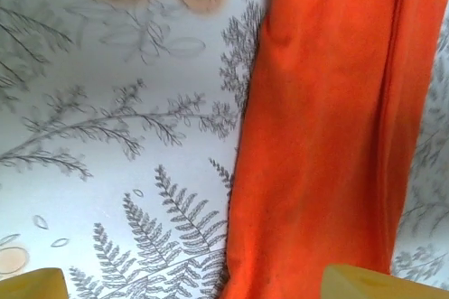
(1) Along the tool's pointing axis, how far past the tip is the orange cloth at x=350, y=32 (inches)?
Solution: 5.9
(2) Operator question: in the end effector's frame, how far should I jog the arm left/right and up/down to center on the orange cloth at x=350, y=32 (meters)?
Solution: right: 0.094; up: 0.046
